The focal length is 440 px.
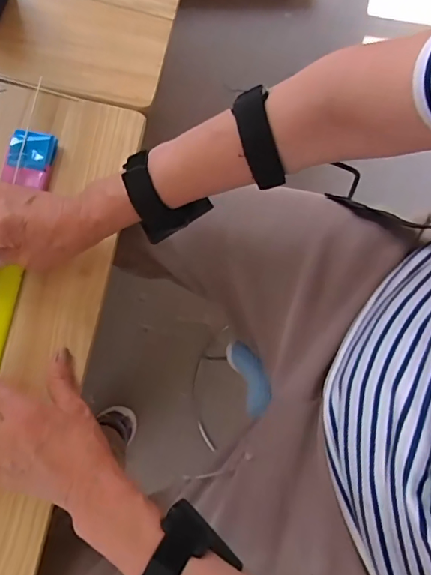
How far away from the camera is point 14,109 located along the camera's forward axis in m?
0.443

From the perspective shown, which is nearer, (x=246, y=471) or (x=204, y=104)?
(x=246, y=471)

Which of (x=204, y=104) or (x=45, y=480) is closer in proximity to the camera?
(x=45, y=480)

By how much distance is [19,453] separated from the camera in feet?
1.112

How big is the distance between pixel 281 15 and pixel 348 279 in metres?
0.927

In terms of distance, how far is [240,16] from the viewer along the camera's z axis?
108.3 cm

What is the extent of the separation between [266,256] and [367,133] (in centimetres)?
17.4

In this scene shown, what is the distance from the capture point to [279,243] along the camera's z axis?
452 millimetres

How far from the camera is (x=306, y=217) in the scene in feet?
1.506

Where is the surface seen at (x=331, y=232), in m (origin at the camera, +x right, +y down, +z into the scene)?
(0.108, -0.055, 0.451)

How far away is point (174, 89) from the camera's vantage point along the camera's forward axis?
117.5 cm

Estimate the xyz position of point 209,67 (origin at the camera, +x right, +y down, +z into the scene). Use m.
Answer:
(-0.022, -0.583, 1.157)

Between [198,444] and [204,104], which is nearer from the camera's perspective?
[198,444]

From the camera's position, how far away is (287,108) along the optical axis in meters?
0.307

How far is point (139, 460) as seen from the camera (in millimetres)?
895

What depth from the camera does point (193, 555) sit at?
0.315 metres

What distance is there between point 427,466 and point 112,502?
0.219m

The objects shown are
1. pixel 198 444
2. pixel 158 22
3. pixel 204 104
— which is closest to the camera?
pixel 158 22

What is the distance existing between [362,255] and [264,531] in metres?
0.260

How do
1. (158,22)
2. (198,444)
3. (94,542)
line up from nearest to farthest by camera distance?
(94,542)
(158,22)
(198,444)

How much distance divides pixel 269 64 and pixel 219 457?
3.162ft

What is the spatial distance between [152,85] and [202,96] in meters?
0.787

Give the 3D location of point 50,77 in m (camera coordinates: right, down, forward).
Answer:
(-0.182, -0.231, 0.454)
